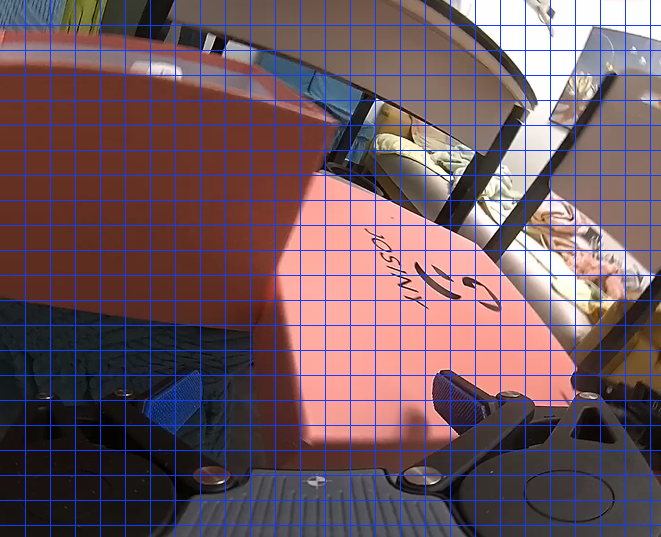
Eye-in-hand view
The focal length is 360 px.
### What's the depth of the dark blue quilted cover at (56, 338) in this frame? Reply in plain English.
Roughly 19 centimeters.

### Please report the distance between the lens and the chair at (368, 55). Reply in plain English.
Roughly 54 centimeters.

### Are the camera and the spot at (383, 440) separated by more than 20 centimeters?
no

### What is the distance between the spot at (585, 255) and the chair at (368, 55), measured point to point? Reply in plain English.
Somewhere around 107 centimeters.

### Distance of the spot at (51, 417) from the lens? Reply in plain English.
7 centimeters, roughly.

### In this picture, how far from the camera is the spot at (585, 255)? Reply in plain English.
The camera is 108 centimeters from the spot at (585, 255).

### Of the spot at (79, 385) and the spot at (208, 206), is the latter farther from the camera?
no

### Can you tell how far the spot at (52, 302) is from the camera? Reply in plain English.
Depth: 14 centimeters.

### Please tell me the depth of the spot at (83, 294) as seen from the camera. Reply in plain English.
The camera is 14 centimeters from the spot at (83, 294).

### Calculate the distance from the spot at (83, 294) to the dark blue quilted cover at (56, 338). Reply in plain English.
roughly 9 centimeters

